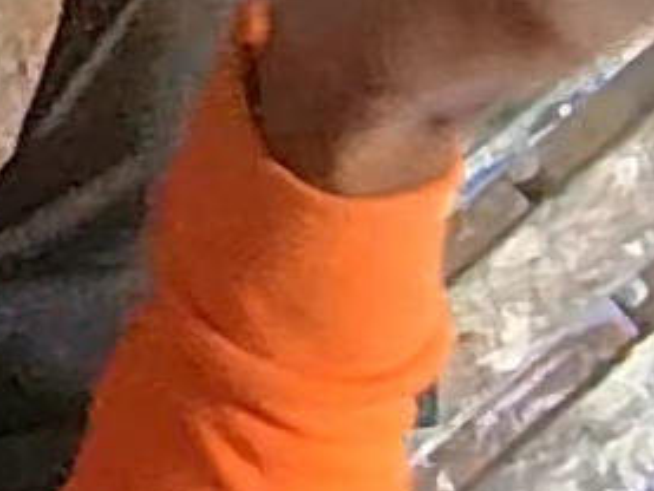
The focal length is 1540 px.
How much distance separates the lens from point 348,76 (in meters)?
0.295

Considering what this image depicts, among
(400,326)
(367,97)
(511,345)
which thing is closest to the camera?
(367,97)

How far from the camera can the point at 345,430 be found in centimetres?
36.1

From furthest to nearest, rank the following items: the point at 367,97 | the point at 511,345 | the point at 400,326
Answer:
the point at 511,345
the point at 400,326
the point at 367,97

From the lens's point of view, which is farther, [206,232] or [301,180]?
[206,232]

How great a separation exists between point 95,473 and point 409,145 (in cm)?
15.2

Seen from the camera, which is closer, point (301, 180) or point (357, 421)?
point (301, 180)

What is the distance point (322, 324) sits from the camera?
337 mm

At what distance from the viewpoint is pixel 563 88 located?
2.929ft

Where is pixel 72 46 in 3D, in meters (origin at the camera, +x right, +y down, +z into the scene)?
(-0.095, -0.075, 0.583)

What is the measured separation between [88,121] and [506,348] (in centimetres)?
37.0

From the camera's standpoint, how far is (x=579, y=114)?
2.942ft

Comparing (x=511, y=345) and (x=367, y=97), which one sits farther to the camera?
(x=511, y=345)

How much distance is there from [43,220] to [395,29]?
1.101 ft

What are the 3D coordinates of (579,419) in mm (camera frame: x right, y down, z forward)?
(146, 100, 886)

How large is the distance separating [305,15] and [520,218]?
2.004 ft

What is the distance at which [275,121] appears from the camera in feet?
1.038

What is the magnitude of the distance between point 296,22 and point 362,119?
23 mm

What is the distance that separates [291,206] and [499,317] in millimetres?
569

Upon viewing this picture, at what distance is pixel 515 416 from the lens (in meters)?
0.879

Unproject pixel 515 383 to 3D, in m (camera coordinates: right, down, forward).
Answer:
(0.108, 0.079, 0.878)

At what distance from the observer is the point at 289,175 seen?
317 millimetres

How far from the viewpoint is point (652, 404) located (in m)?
0.882
